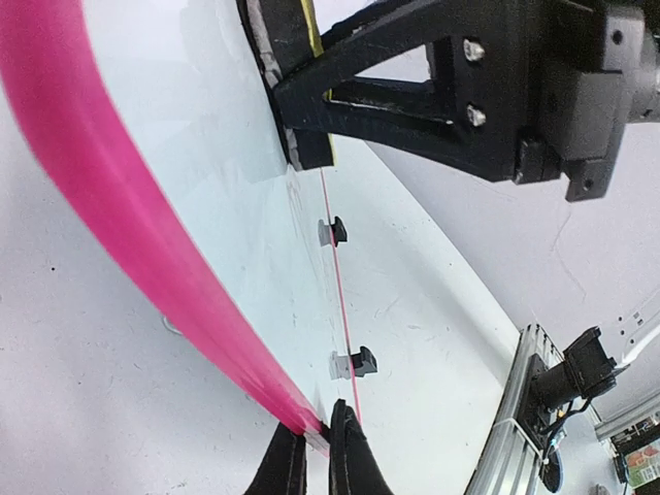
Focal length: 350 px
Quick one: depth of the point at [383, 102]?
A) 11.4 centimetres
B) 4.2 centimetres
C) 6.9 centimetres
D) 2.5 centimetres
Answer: A) 11.4 centimetres
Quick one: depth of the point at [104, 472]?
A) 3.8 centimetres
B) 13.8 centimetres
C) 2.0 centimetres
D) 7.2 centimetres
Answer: B) 13.8 centimetres
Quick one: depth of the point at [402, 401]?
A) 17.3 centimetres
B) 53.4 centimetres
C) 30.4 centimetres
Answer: C) 30.4 centimetres
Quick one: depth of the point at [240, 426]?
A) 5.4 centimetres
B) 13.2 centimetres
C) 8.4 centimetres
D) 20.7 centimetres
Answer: D) 20.7 centimetres
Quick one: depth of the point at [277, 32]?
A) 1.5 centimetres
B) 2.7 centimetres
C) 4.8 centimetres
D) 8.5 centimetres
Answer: D) 8.5 centimetres
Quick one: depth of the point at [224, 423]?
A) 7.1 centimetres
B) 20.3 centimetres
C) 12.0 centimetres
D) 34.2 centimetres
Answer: B) 20.3 centimetres
